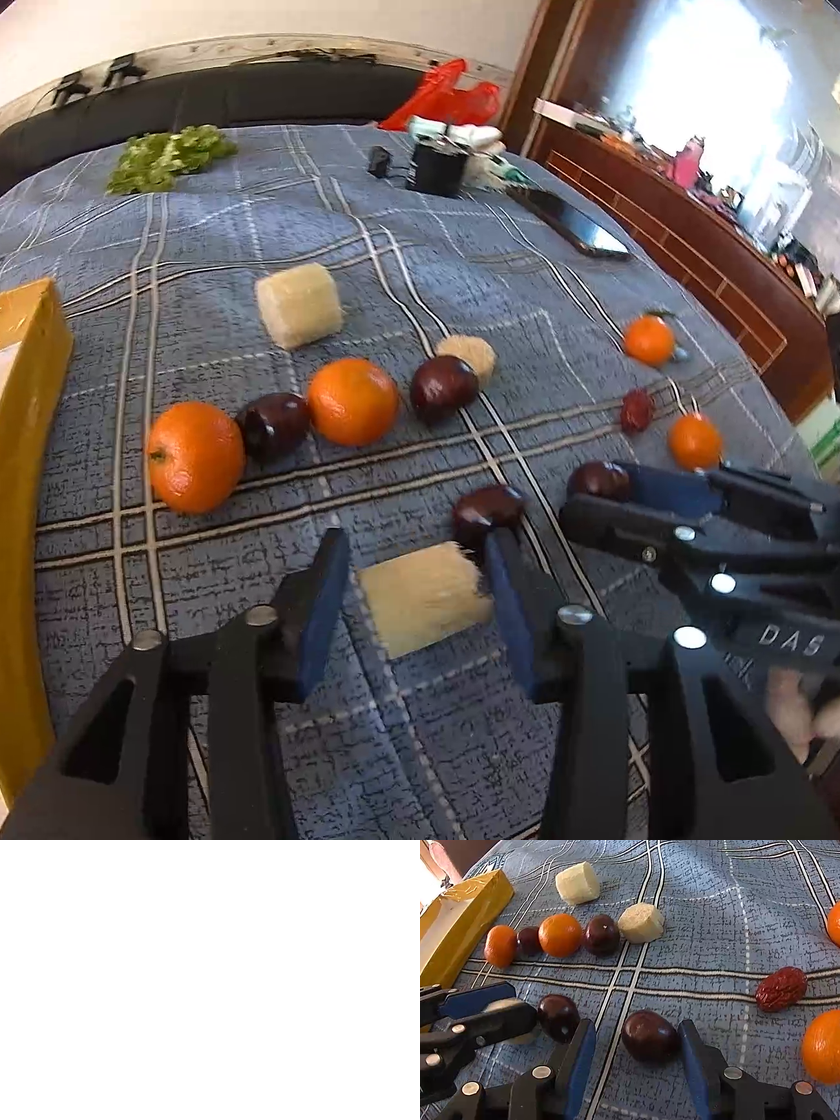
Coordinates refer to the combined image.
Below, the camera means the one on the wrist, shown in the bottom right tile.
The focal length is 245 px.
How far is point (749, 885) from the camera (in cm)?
16.8
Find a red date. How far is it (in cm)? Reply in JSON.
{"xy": [781, 989], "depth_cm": 10.6}
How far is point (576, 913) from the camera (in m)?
0.221
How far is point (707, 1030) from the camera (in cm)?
12.3
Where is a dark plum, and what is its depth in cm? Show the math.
Location: (649, 1036)
Opposite edges: (639, 1061), (662, 1016)
Size in the image = √((662 - 639)² + (1061 - 1016)²) = 51 px
Actual size ≈ 2.4 cm
Depth = focal length × actual size / size in the image = 245 × 2.4 / 51 = 11.5 cm
